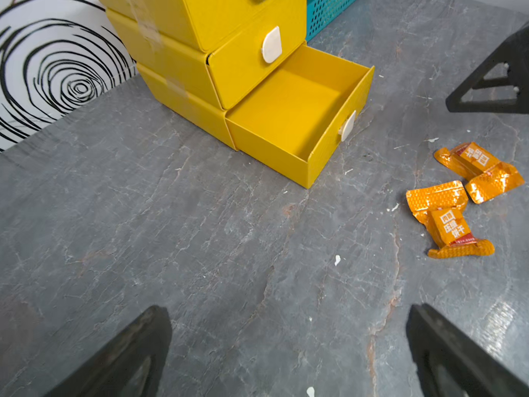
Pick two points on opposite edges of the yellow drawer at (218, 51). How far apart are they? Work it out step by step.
Actual span ≈ 24.1 cm
Opposite edges: (140, 63), (303, 40)
Apparent span = √((303 − 140)² + (63 − 40)²) = 165 px
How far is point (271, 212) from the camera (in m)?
0.330
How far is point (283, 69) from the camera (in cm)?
47.3
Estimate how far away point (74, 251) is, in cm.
32.4
